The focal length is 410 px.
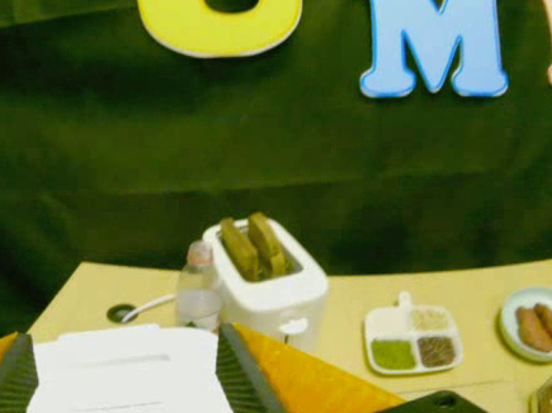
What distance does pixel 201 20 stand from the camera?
638 mm

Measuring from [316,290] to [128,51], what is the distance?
0.549 m

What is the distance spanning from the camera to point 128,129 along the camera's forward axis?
695 millimetres

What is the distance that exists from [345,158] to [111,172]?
1.529ft

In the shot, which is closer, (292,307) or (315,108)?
(292,307)

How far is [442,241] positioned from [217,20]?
75.2cm

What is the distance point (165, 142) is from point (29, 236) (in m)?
0.392

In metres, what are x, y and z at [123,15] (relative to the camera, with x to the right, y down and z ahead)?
(-0.248, -0.388, 0.609)

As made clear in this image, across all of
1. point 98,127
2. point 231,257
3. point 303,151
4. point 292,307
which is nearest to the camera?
point 292,307

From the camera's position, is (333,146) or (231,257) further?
(333,146)

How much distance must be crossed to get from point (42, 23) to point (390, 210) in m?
0.833

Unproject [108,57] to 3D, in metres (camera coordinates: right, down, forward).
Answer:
(-0.288, -0.307, 0.636)

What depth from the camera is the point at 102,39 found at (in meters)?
0.619

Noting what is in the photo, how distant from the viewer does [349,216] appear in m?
0.868

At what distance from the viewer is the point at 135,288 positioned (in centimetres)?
74.0

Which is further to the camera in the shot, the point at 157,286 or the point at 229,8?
the point at 157,286

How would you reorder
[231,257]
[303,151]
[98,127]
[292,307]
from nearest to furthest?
[292,307], [231,257], [98,127], [303,151]

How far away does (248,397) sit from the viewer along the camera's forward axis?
0.397 feet

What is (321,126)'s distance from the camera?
2.499ft

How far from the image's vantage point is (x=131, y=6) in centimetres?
60.5

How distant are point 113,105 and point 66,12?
22.5 cm

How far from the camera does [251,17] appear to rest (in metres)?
0.650

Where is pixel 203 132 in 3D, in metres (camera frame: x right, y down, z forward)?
(-0.131, -0.155, 0.726)
